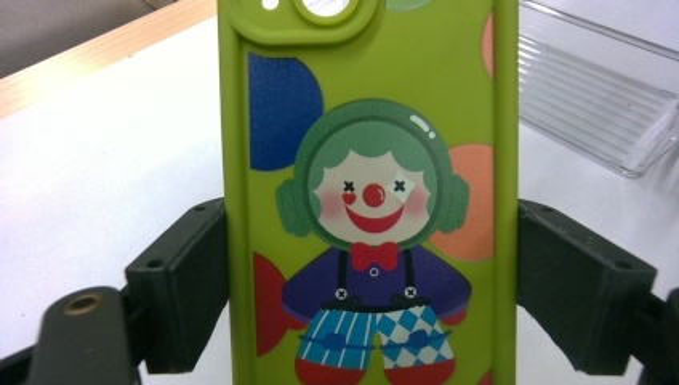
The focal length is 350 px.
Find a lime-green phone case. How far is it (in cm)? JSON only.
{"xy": [369, 84], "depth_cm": 7.9}
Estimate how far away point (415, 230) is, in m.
0.082
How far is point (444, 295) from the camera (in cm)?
8.3
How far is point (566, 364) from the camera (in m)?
0.161
